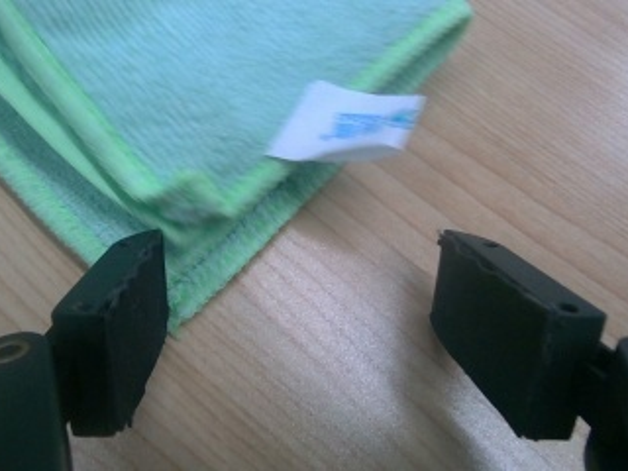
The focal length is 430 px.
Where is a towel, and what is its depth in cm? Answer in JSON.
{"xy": [118, 103], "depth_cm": 10.6}
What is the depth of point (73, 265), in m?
0.110
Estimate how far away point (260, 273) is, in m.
0.110
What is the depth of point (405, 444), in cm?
9.3
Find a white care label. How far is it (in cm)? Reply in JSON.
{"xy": [346, 126], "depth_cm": 9.7}
